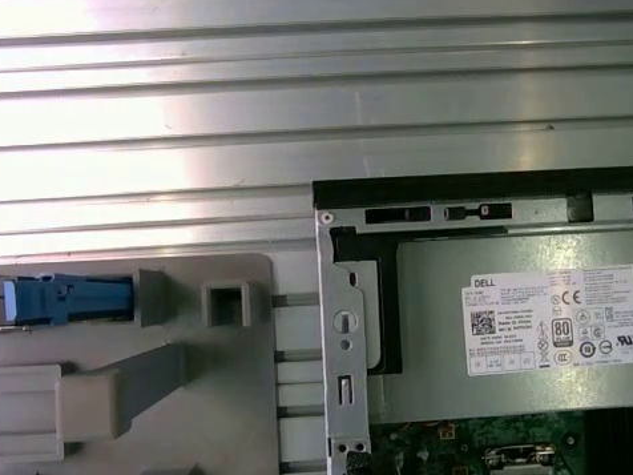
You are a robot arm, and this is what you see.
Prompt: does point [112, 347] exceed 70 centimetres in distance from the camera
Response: no

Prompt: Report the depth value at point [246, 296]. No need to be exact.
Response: ~34 centimetres

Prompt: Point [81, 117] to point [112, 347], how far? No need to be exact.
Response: ~17 centimetres

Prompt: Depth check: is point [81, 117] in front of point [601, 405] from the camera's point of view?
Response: no

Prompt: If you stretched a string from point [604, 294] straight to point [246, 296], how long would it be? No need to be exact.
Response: ~21 centimetres

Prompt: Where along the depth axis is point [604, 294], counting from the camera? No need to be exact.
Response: ~22 centimetres

